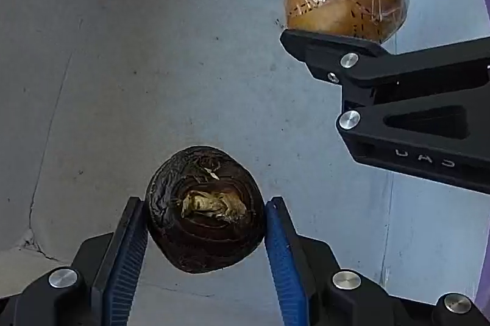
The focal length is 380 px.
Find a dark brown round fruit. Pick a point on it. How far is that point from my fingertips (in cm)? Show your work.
Where the fingertips would meet: pixel (206, 213), depth: about 13.1 cm
Dark brown round fruit: pixel (206, 213), depth: about 10.9 cm
Ahead = object depth - fingertip depth = 10.9 - 13.1 = -2.2 cm
Right of the fingertips: about 0.0 cm
Down from the fingertips: about -0.6 cm
Distance = sqrt(ahead^2 + right^2 + down^2) = sqrt((-2.2)^2 + 0.0^2 + (-0.6)^2) = 2.3 cm
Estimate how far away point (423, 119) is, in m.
0.096
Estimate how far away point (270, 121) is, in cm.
24.4
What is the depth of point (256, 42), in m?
0.259
